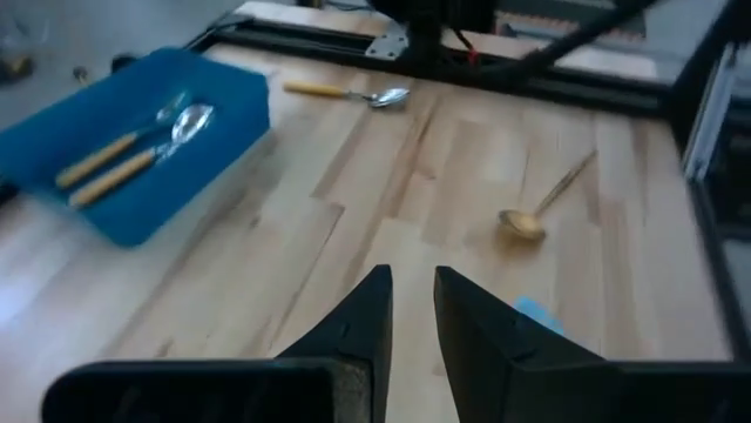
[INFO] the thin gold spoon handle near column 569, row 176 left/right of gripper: right
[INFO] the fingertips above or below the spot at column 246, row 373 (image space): above
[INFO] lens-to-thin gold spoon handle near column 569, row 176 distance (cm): 45
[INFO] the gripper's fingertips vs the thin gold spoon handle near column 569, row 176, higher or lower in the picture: lower
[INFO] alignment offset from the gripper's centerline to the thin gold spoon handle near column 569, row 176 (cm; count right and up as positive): (21, -5)
